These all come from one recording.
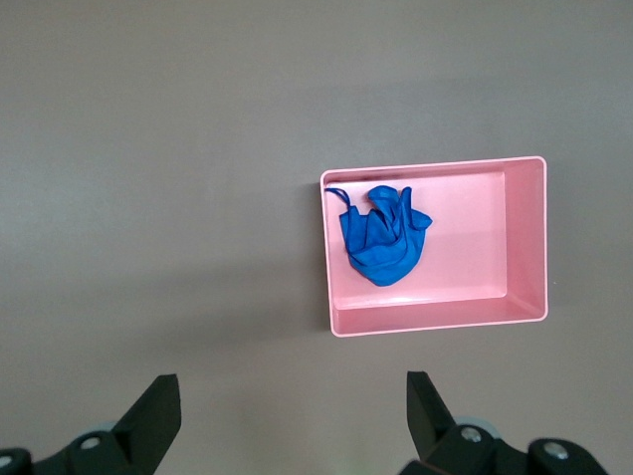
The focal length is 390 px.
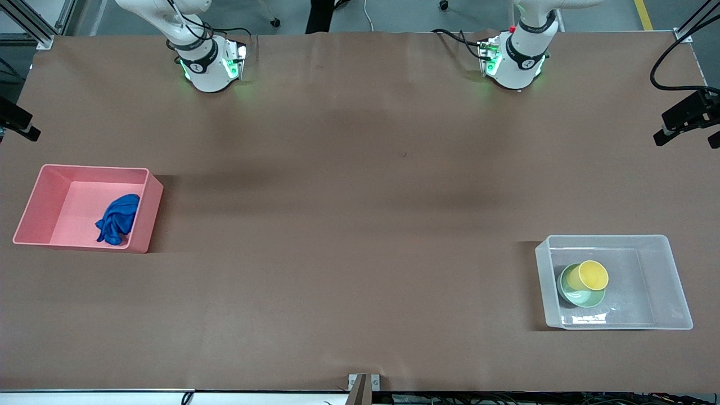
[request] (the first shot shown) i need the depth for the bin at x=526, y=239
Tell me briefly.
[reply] Depth: 60.6 centimeters.
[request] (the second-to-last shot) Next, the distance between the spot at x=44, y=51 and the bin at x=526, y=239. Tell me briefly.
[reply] Just about 81.9 centimeters.
